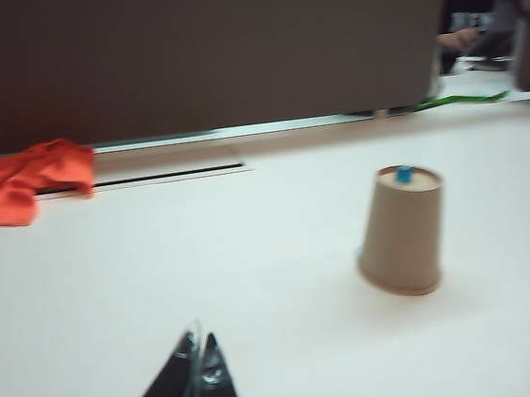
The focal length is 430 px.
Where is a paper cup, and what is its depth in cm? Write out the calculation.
Position in the image: (402, 230)
Edges: (397, 294), (406, 167)
Size in the image = √((406 − 397)² + (294 − 167)²) = 127 px
Actual size ≈ 10.7 cm
Distance = focal length × actual size / size in the image = 430 × 10.7 / 127 = 36.2 cm
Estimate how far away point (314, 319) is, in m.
0.341
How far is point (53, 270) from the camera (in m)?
0.414
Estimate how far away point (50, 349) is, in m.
0.323
